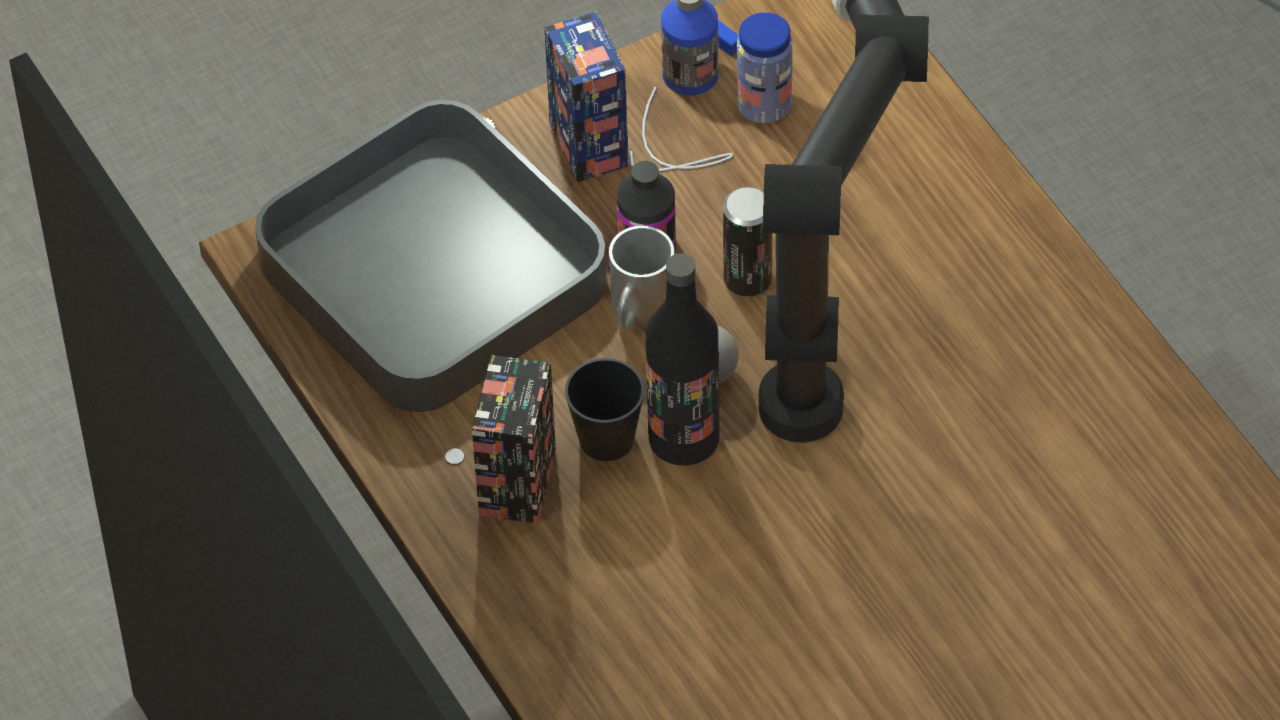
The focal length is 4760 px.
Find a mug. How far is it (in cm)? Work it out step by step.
Pixel: (638, 274)
Endpoints: (641, 226), (641, 327)
Span in the image = 327 - 226 = 101 px
Actual span ~ 11.0 cm
Depth = focal length * actual span / span in the image = 4760 * 11.0 / 101 = 518.4 cm
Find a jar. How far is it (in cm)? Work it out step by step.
Pixel: (764, 68)
Endpoints: (737, 67), (791, 67)
Span in the image = 791 - 737 = 54 px
Actual span ~ 6.0 cm
Depth = focal length * actual span / span in the image = 4760 * 6.0 / 54 = 528.9 cm
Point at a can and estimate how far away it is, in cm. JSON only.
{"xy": [746, 243], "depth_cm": 510.6}
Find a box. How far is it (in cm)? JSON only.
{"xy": [587, 96], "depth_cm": 517.4}
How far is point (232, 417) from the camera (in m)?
4.657
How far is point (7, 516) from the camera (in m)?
6.020
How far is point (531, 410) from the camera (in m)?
4.908
